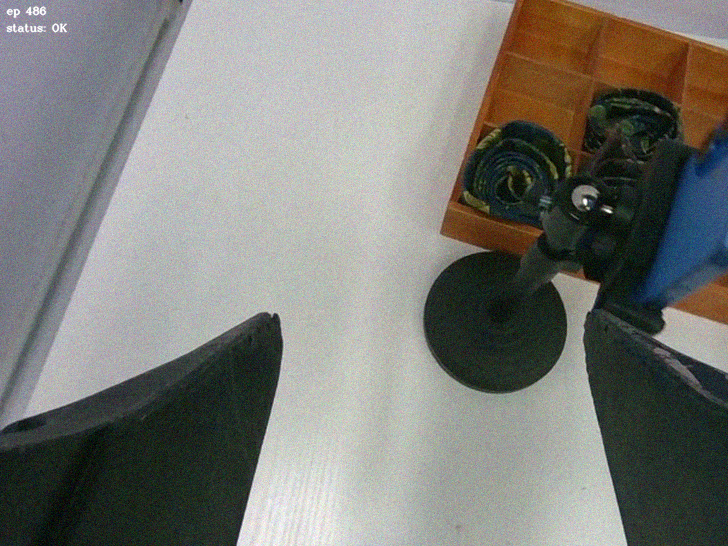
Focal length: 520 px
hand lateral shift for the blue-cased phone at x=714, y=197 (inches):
right: 3.7
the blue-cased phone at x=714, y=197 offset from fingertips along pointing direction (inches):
1.7
